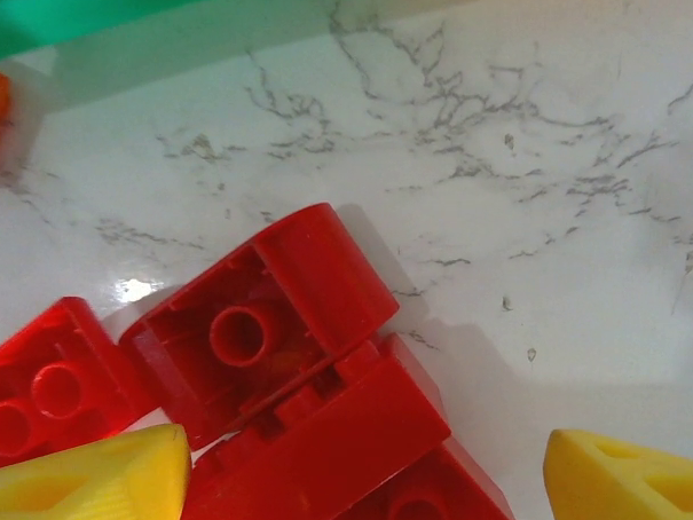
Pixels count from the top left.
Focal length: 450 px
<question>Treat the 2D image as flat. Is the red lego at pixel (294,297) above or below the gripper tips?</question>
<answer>Above</answer>
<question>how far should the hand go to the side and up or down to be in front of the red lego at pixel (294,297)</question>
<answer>Left 16 mm; up 28 mm</answer>
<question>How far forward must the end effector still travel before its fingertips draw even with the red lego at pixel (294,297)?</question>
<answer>About 15 mm</answer>
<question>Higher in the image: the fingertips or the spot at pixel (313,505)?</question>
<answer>The fingertips</answer>
